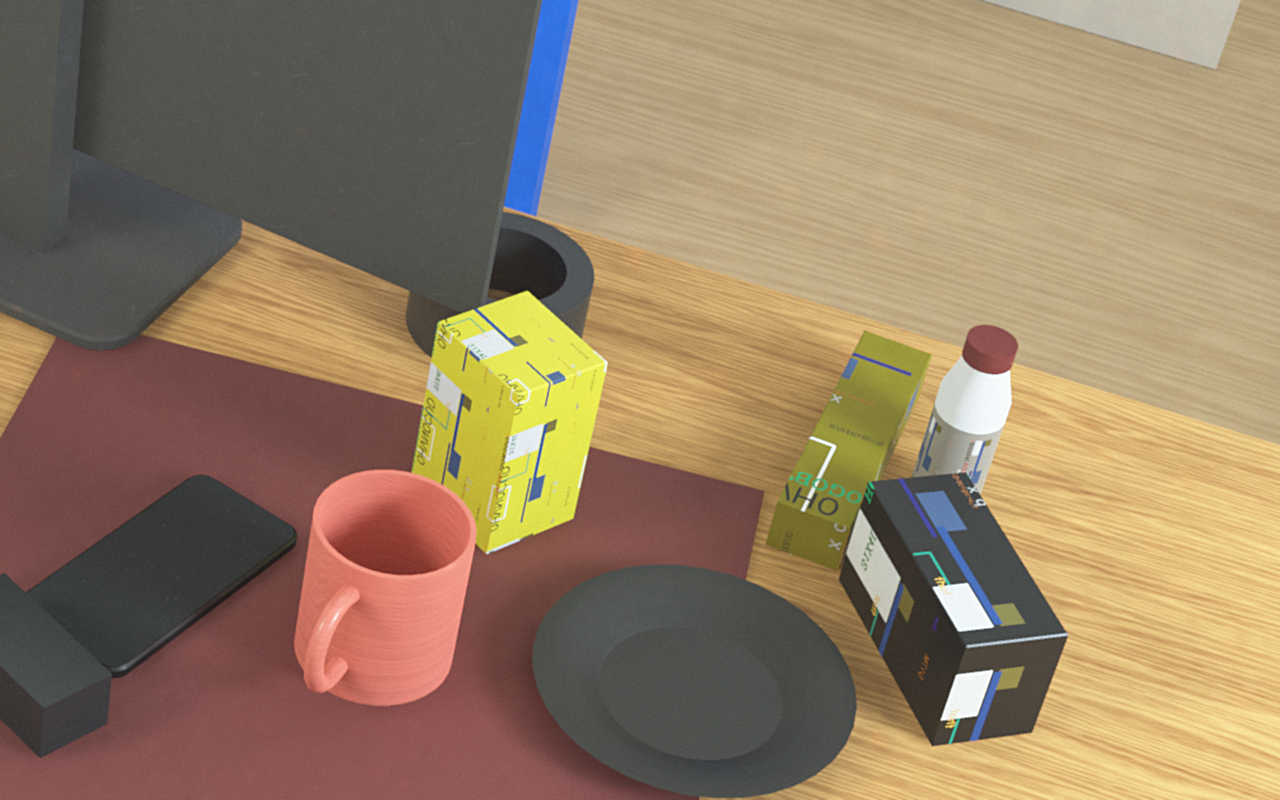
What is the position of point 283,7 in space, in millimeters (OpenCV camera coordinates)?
(-199, -219, 1637)

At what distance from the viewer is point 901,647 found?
1.622 metres

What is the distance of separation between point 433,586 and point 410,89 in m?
0.299

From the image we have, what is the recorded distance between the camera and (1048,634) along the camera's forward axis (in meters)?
1.570

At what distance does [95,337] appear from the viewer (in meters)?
1.722

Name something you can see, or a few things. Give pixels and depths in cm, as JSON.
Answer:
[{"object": "bottle", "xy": [970, 408], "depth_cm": 168.7}, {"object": "box", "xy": [848, 450], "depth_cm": 173.0}]

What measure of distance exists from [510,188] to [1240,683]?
63.50 inches

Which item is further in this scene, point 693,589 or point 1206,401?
point 1206,401

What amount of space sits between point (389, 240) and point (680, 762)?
361 millimetres

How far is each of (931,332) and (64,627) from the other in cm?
185.0

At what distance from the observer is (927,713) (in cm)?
159.9

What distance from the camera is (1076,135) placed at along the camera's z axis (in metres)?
3.648

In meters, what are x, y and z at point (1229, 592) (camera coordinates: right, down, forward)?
(0.351, 0.114, 1.747)

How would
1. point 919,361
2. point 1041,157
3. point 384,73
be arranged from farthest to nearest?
point 1041,157 > point 919,361 > point 384,73

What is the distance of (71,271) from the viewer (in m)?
1.766

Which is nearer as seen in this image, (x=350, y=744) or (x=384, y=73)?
(x=350, y=744)

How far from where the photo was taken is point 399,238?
1689 mm

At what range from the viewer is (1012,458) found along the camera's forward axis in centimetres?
181.1
